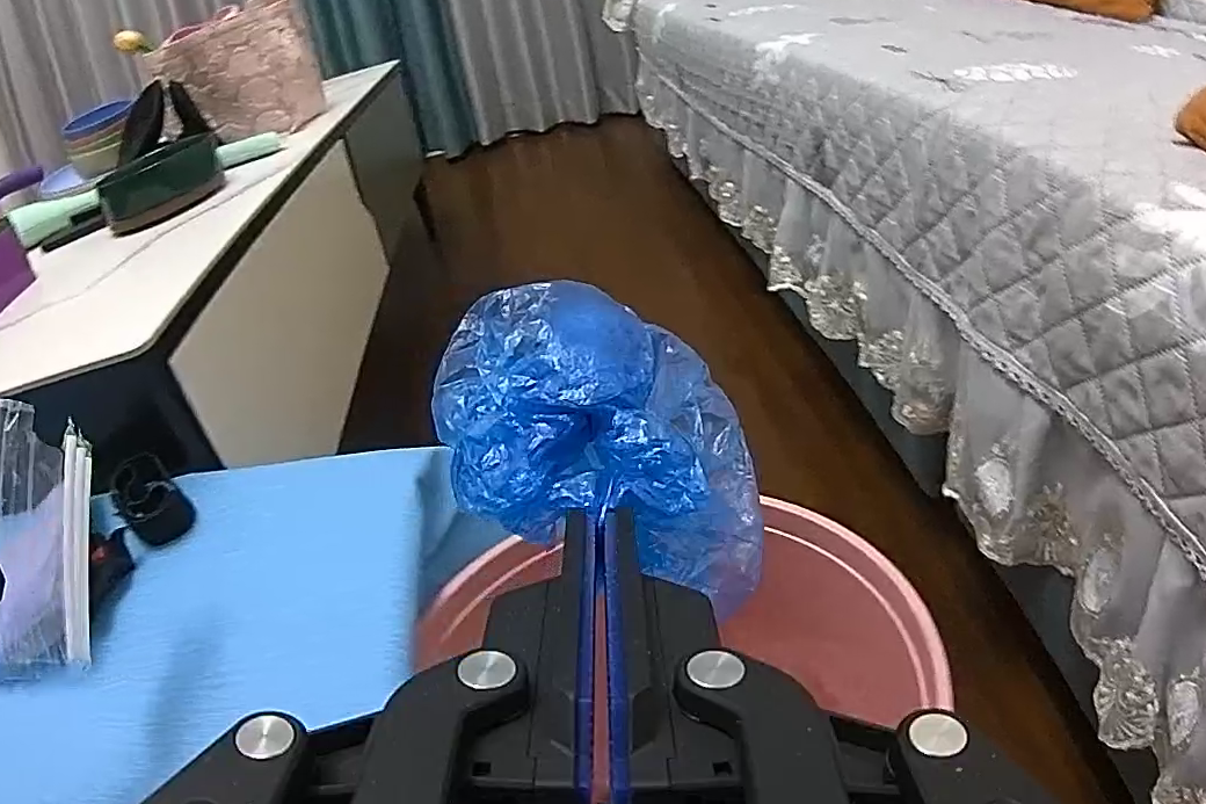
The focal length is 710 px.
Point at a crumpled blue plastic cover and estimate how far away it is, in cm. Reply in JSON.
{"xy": [593, 440], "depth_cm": 13.4}
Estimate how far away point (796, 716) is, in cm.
6.9
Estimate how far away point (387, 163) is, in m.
1.112
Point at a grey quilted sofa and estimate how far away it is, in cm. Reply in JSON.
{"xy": [1120, 202], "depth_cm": 28.8}
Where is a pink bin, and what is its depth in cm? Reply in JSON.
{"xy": [900, 620], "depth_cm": 28.9}
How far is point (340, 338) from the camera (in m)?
0.718
